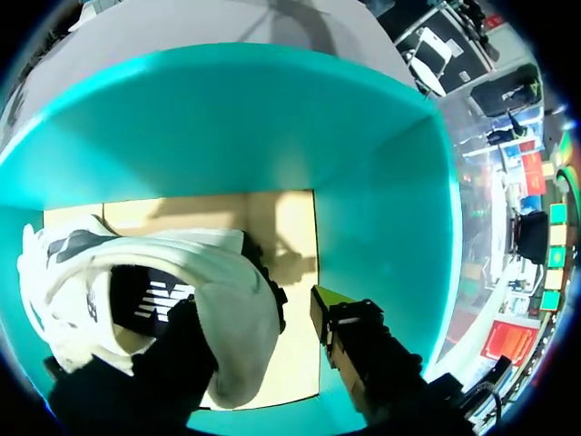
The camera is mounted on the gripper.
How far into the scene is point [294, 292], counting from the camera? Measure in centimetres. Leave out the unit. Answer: 17.4
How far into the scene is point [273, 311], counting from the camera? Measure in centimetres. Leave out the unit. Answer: 8.5
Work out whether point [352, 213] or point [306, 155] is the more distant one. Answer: point [352, 213]
